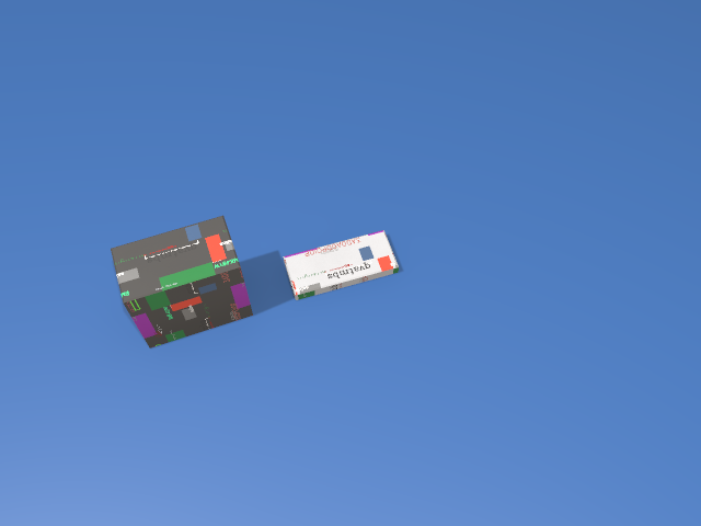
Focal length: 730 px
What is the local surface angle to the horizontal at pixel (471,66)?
~0°

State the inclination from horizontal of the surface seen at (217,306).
~90°

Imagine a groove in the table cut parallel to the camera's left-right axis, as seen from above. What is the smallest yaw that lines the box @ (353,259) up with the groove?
~17°

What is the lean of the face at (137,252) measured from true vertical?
~90°

